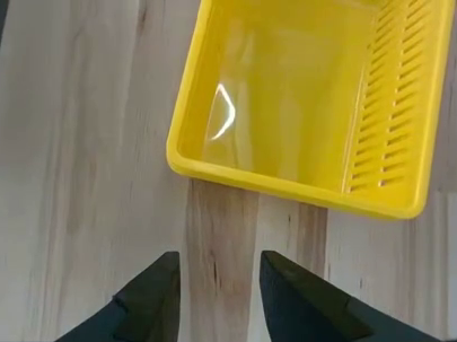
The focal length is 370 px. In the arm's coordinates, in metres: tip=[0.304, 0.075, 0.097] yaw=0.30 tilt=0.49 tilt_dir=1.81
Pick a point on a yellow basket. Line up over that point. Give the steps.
Yellow basket: at (313, 102)
Going straight down, the gripper lands at: (202, 264)
Gap right in the picture ≈ 0.070 m
Gap up in the picture ≈ 0.102 m
Picture right, in the arm's axes = (cos(yaw), sin(yaw)) = (cos(0.30), sin(0.30)) = (0.955, 0.296)
Picture up, in the arm's axes = (-sin(yaw), cos(yaw)) = (-0.296, 0.955)
Move = gap right × picture right + gap up × picture up = 0.070 × (0.955, 0.296) + 0.102 × (-0.296, 0.955) = (0.037, 0.118) m
Goal = tip + move = (0.304, 0.075) + (0.037, 0.118) = (0.341, 0.193) m
Length of the move = √(0.037² + 0.118²) = 0.124 m
Lined up to begin with (within 0.02 m)? 0.124 ≥ 0.02, so no
